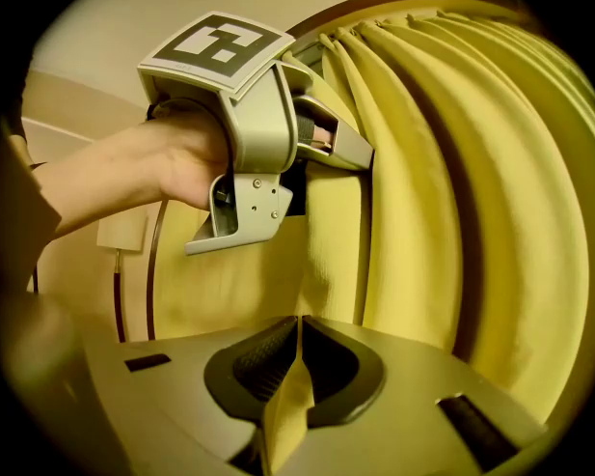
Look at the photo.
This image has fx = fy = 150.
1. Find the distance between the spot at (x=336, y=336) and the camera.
7.0 centimetres
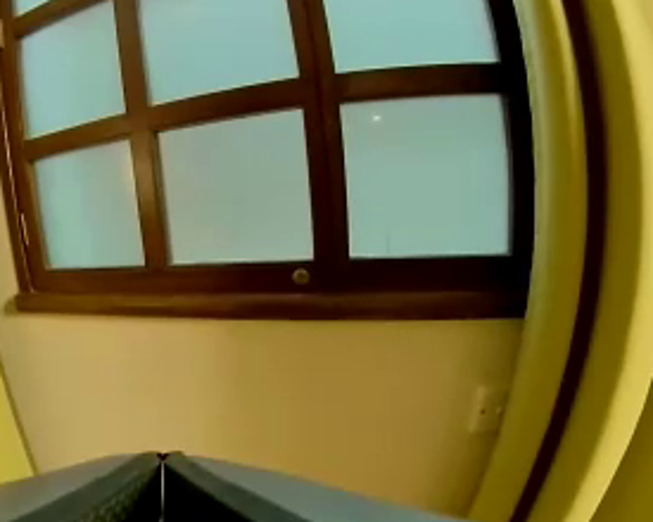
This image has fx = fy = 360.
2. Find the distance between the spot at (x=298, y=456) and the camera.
59.6 centimetres
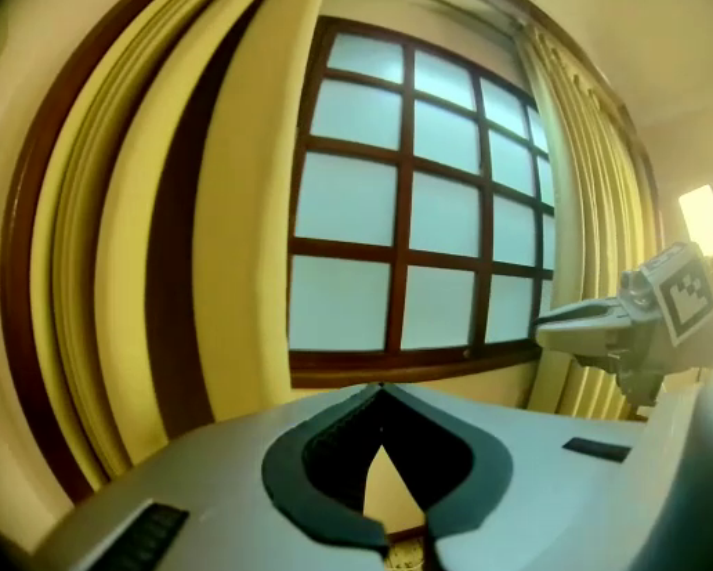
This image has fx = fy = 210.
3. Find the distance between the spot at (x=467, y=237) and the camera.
52.9 centimetres
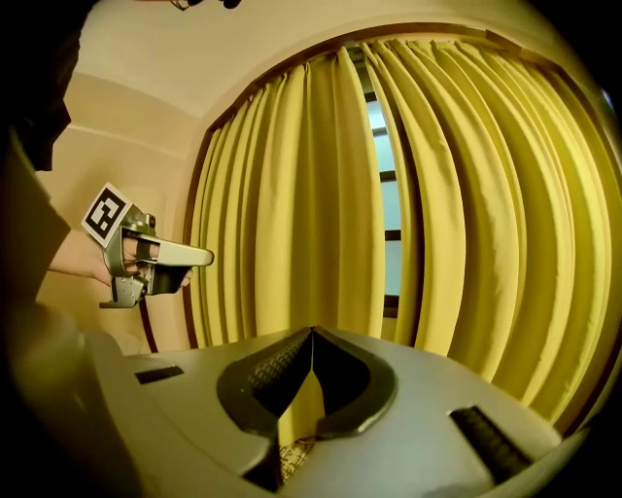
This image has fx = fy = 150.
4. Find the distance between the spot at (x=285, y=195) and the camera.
50.5 centimetres
